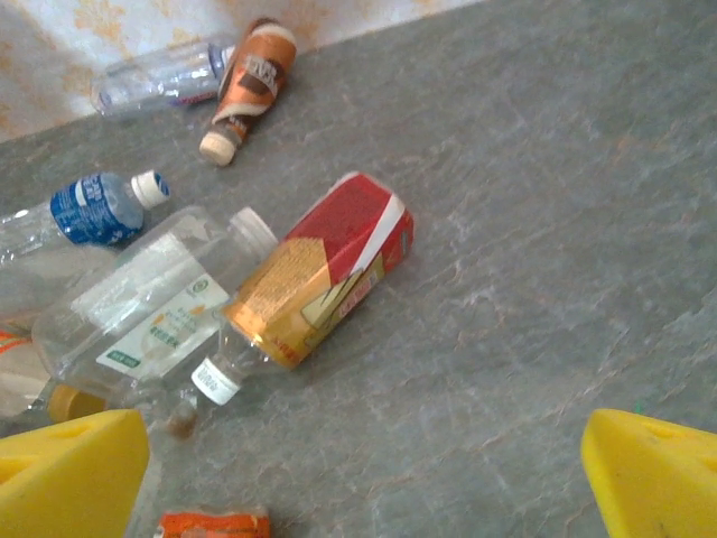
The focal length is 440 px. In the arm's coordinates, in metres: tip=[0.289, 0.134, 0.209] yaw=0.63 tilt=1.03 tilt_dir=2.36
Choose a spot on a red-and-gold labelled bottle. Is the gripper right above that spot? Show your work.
Red-and-gold labelled bottle: at (319, 279)
Going straight down, the gripper lands at: (449, 497)
Error right in the image ≈ -0.065 m
Error up in the image ≈ 0.123 m
Image right, in the arm's axes = (cos(yaw), sin(yaw)) = (cos(0.63), sin(0.63)) = (0.808, 0.589)
Image up, in the arm's axes = (-sin(yaw), cos(yaw)) = (-0.589, 0.808)
Move = error right * image right + error up * image up = -0.065 * (0.808, 0.589) + 0.123 * (-0.589, 0.808) = (-0.125, 0.061) m
New position = tip + move = (0.289, 0.134) + (-0.125, 0.061) = (0.164, 0.195) m
Length of the move = sqrt((-0.125)^2 + 0.061^2) = 0.139 m
Lined up (within 0.02 m)? 0.139 >= 0.02, so no
